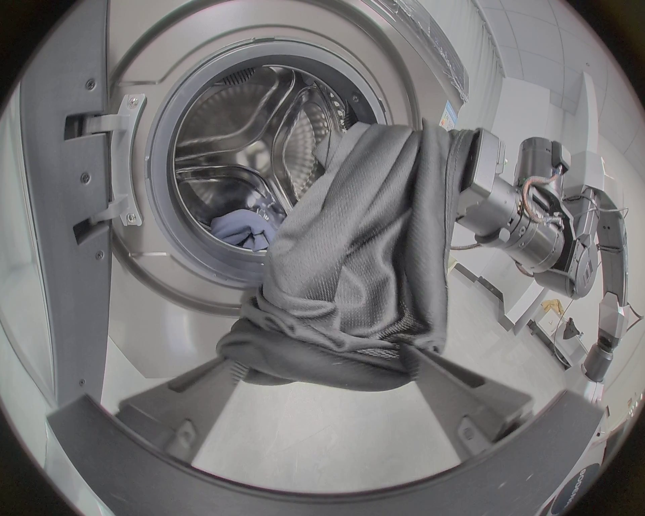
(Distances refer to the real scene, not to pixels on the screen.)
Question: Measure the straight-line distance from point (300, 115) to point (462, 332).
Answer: I'd say 1.306 m.

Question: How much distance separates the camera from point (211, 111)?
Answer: It's roughly 0.285 m from the lens.

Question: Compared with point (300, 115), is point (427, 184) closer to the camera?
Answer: Yes.

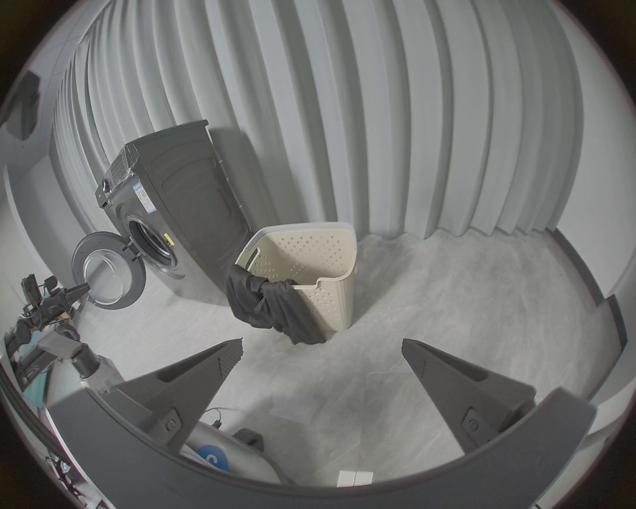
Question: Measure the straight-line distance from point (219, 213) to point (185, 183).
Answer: I'd say 0.204 m.

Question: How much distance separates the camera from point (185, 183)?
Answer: It's roughly 0.514 m from the lens.

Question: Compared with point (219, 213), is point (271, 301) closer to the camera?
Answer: Yes.

